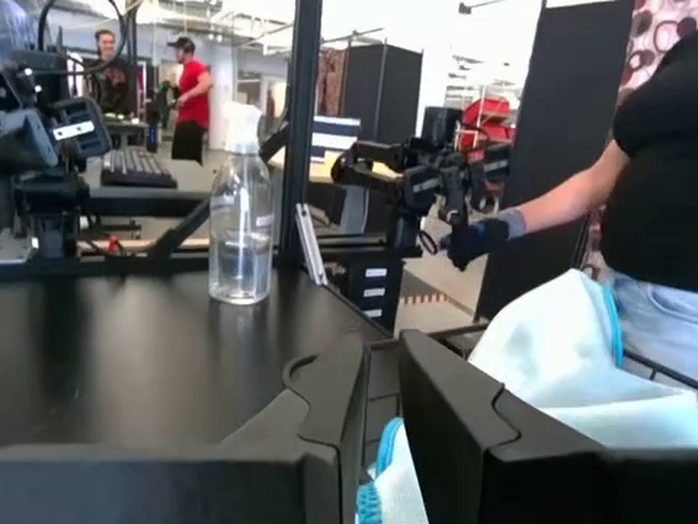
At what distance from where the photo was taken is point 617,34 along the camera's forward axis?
214.8 cm

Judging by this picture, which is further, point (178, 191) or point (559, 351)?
point (178, 191)

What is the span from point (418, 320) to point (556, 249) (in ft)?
3.017

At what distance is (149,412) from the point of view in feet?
1.277

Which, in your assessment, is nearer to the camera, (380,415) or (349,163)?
(380,415)

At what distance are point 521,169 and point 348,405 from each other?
275.6cm

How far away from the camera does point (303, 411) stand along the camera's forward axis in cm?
6.6

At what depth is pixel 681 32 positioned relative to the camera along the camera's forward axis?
1.933 m

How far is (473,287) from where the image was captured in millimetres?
3655

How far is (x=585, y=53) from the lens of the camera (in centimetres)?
227.2

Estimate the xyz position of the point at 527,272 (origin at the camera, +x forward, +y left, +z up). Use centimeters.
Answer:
(262.2, -98.5, -6.1)

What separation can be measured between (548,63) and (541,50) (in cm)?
9.4

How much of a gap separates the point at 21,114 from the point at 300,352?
1.236 ft

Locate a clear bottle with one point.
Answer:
(239,219)

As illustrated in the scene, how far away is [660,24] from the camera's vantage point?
6.543ft

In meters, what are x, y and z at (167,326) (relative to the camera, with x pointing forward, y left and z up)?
(0.543, 0.211, -0.076)

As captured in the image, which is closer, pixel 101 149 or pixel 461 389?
pixel 461 389

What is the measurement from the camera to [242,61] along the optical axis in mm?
4347
